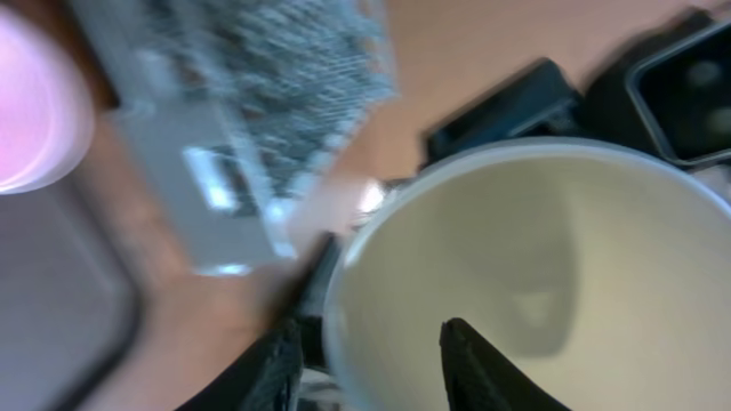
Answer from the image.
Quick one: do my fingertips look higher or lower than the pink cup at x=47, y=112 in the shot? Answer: Lower.
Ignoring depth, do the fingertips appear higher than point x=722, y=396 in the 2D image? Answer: Yes.
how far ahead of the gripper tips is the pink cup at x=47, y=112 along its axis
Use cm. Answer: ~9.1 cm.
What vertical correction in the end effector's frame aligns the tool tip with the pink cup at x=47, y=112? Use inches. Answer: Up by 1.5 in.
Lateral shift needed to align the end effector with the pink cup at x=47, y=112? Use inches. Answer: Left by 5.5 in.
